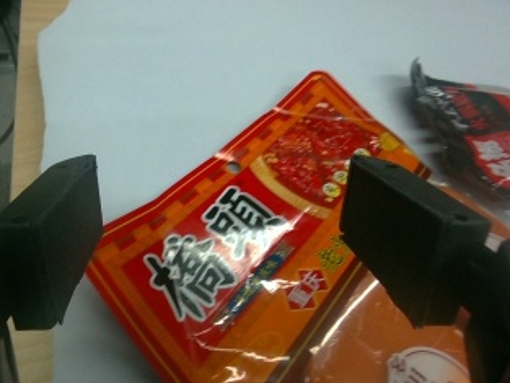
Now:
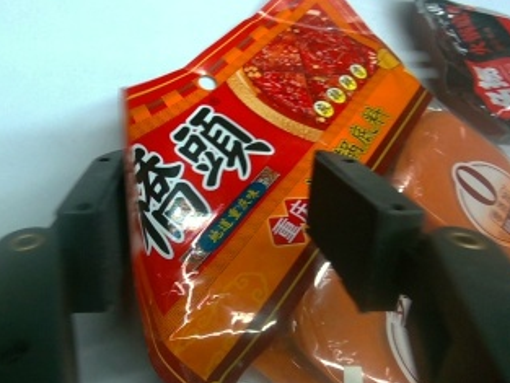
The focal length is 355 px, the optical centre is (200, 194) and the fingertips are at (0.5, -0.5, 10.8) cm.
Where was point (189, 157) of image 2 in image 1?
[219, 232]
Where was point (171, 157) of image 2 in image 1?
[203, 234]
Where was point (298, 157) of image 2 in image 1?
[310, 232]
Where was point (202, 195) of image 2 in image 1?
[230, 265]
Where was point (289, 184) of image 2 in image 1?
[302, 257]
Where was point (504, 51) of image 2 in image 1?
[502, 125]
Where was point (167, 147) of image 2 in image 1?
[199, 227]
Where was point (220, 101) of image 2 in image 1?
[244, 182]
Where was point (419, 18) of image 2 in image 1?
[419, 100]
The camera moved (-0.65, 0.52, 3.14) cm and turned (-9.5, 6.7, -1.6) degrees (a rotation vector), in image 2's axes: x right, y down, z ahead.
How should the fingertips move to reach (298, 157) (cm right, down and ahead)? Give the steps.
In image 1: (310, 232)
Lens distortion: small
Corrected for the turn = (310, 232) rotated by (9.5, -6.7, 1.6) degrees = (265, 175)
Shift in x = 265 - 298 = -33 px
Pixels from centre = 265 - 200 = 65 px
Depth = (focal length × move right - pixels from centre × move ahead) / shift = (355 × (-0.65) - 65 × 3.14) / (-33) = (-230.75 - 204.1) / (-33) = -434.85 / (-33) = 13.2 cm
Right of the camera = (x - centre x) × depth / focal length = (298 - 200) × 13.2 / 355 = 3.6 cm
Down from the camera = (y - centre y) × depth / focal length = (157 - 194) × 13.2 / 355 = -1.4 cm
From the fingertips = (right, down, depth) - fingertips = (3.6, -1.4, 13.2) - (0.5, -0.5, 10.8) = (3.1, -0.9, 2.4) cm
Between the fingers? no
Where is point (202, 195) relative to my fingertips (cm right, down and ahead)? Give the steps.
In image 1: (230, 265)
Lens distortion: small
Corrected for the turn = (230, 265) rotated by (9.5, -6.7, 1.6) degrees = (187, 205)
Shift in x = 187 - 202 = -15 px
Pixels from centre = 187 - 200 = -13 px
Depth = (focal length × move right - pixels from centre × move ahead) / shift = (355 × (-0.65) - (-13) × 3.14) / (-15) = (-230.75 - (-40.82)) / (-15) = -189.93 / (-15) = 12.7 cm
Right of the camera = (x - centre x) × depth / focal length = (202 - 200) × 12.7 / 355 = 0.1 cm
Down from the camera = (y - centre y) × depth / focal length = (195 - 194) × 12.7 / 355 = 0.0 cm
From the fingertips = (right, down, depth) - fingertips = (0.1, 0.0, 12.7) - (0.5, -0.5, 10.8) = (-0.4, 0.5, 1.9) cm
Between the fingers? no
